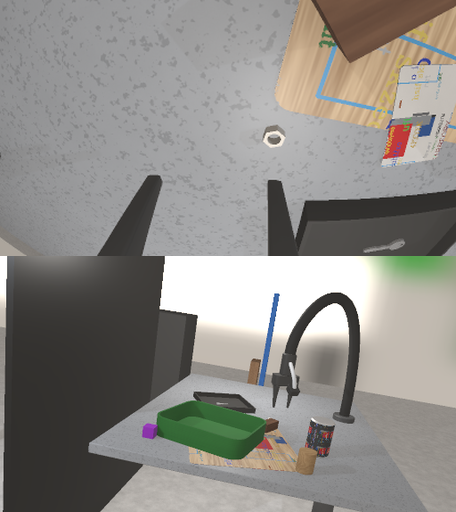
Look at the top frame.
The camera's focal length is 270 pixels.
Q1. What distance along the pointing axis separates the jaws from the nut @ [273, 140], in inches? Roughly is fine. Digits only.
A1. 2

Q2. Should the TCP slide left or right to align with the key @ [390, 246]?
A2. right

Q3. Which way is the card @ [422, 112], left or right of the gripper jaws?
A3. right

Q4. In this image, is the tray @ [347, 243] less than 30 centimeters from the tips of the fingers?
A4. yes

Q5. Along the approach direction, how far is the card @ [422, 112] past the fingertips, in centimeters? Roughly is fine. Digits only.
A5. 5

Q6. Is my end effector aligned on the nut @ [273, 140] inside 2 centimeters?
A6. no

